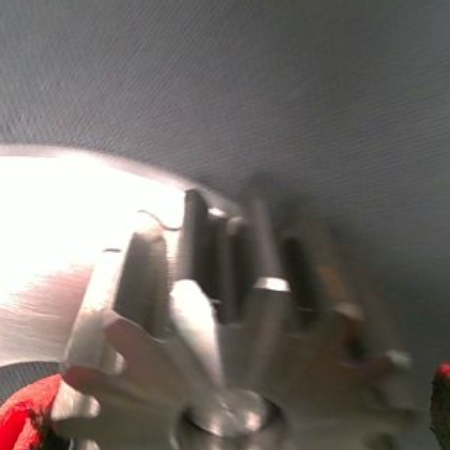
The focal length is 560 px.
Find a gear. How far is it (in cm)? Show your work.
Pixel: (240, 412)
Edges: (79, 322), (400, 429)
Size in pixels = √((400 - 79)² + (429 - 322)²) = 338 px
Actual size ≈ 4.8 cm
Depth = focal length · actual size / size in pixels = 560 · 4.8 / 338 = 8.0 cm
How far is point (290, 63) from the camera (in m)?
0.09
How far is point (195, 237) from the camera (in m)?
0.09
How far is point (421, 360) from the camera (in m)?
0.12
